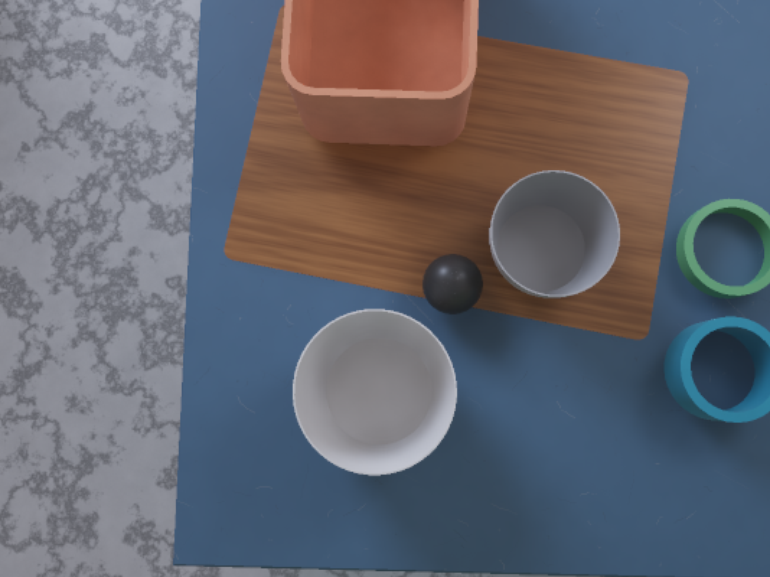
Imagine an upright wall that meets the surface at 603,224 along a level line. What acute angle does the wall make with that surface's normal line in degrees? 82 deg
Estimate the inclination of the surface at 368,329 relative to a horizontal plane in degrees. 77 deg
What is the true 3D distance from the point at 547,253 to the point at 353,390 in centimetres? 23 cm
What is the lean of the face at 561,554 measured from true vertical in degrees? 90 deg
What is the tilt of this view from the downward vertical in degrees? 7 deg
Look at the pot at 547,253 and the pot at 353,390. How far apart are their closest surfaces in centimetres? 8 cm
